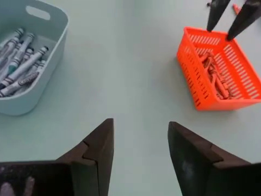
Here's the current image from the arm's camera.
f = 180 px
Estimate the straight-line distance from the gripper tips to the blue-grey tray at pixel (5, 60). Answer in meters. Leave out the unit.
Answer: 0.214
